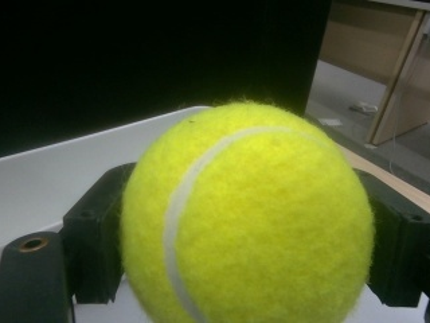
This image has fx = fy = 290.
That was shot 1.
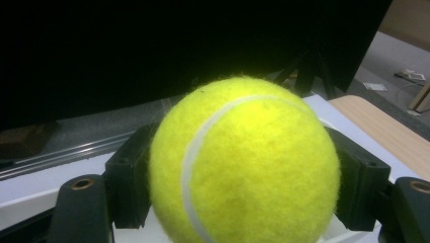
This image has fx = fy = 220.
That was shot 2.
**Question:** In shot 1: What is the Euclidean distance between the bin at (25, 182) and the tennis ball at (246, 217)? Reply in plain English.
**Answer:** roughly 9.5 inches

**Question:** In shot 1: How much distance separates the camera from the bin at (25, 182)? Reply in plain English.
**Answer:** Somewhere near 9.3 inches.

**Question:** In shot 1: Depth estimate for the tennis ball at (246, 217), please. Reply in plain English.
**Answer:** Approximately 2.4 inches.

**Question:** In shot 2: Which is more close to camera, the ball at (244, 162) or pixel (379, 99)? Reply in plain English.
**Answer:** the ball at (244, 162)

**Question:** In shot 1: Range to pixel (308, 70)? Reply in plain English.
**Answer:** Maybe 50.7 inches.

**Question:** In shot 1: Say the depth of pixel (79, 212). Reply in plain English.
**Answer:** Pixel (79, 212) sits about 2.8 inches away.

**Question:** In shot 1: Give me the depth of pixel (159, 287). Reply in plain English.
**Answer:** About 2.5 inches.

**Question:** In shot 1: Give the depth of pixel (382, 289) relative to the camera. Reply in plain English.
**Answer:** Close to 3.0 inches.

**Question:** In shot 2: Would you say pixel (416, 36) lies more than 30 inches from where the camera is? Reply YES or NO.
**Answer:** YES

